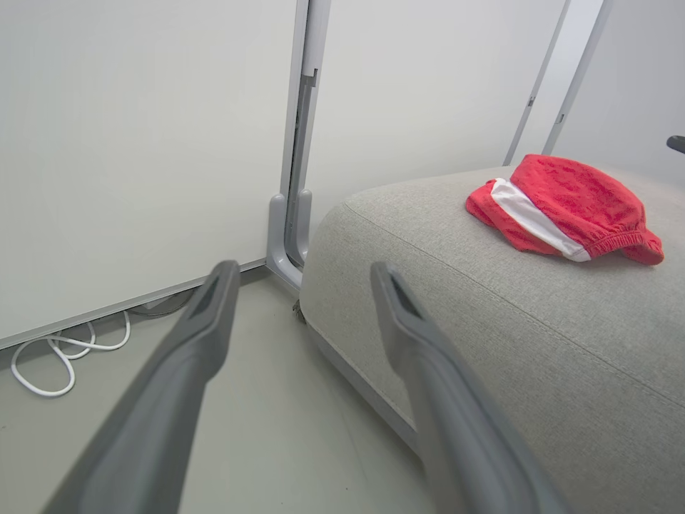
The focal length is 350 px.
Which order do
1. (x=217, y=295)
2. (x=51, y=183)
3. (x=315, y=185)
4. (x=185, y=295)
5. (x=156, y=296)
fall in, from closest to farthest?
(x=217, y=295), (x=51, y=183), (x=156, y=296), (x=185, y=295), (x=315, y=185)

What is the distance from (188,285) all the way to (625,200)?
0.724m

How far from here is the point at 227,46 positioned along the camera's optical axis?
0.543 metres

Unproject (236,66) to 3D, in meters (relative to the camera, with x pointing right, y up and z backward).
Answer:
(-0.181, 0.328, -0.570)

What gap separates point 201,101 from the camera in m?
0.558

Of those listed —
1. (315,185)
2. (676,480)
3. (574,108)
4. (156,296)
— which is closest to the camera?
(676,480)

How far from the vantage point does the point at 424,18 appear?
31.69 inches

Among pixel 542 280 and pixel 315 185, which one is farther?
pixel 315 185

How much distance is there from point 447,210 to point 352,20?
0.467 meters

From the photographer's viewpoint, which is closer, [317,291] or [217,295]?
[217,295]

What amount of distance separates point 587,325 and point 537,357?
54mm

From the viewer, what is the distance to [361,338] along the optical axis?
0.513m

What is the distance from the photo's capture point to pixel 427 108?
97.9 cm

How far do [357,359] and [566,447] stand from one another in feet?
0.901

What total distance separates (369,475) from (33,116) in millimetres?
689

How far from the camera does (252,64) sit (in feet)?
1.932

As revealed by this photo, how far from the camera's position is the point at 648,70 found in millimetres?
1117

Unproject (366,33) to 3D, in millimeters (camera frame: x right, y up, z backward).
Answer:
(51, 471, -718)

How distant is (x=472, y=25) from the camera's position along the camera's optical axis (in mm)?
934

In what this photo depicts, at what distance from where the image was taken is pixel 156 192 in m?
0.575

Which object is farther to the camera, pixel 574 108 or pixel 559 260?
pixel 574 108

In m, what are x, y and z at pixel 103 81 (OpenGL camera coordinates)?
(-0.335, 0.247, -0.447)

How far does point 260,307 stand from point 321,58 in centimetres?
54.9
